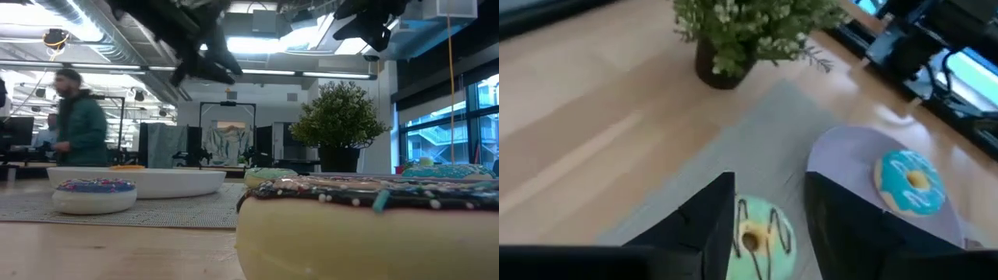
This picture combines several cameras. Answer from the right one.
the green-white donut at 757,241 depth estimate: 26.9 centimeters
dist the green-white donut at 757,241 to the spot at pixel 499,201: 20.8 centimeters
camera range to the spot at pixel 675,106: 34.9 centimeters
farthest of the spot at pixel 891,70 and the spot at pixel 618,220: the spot at pixel 891,70
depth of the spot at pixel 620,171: 28.5 centimeters
